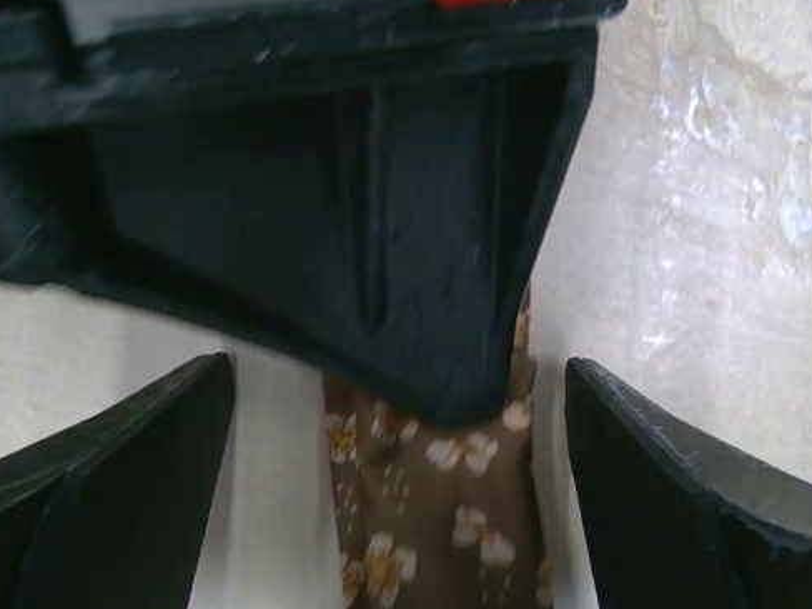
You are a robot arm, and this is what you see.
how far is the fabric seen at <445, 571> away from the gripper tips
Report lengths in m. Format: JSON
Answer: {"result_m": 0.039}
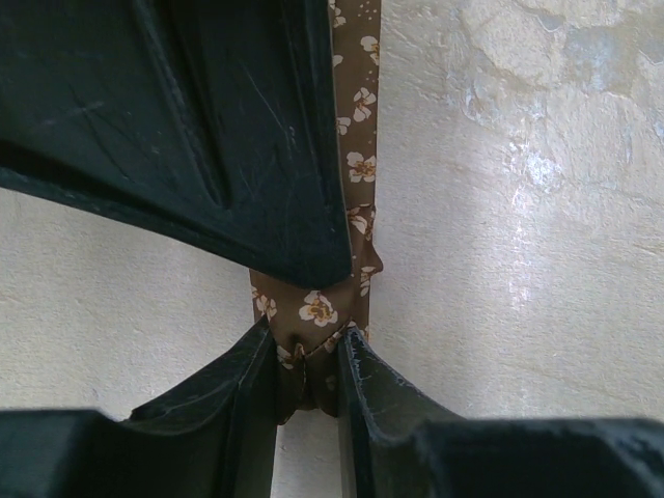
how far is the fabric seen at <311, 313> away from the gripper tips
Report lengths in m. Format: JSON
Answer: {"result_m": 0.033}
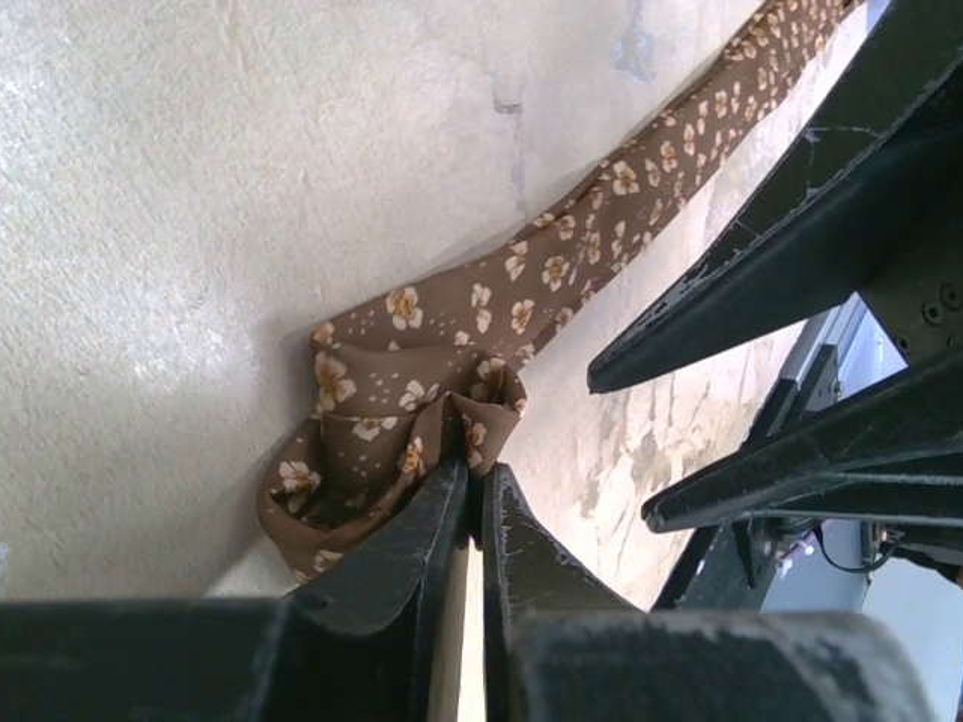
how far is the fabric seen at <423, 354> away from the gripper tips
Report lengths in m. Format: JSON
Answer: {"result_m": 0.029}
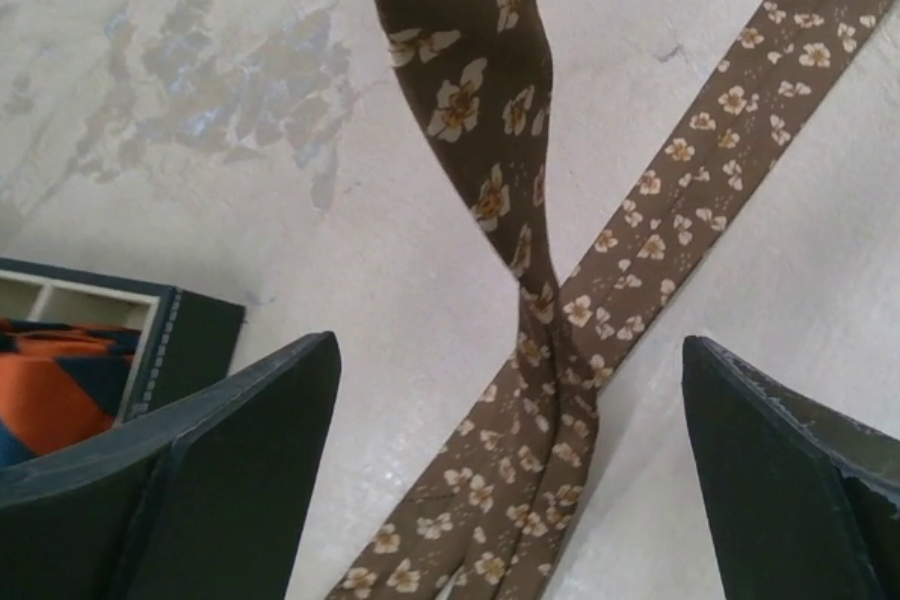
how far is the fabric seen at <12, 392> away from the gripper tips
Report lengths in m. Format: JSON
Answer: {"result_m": 0.198}
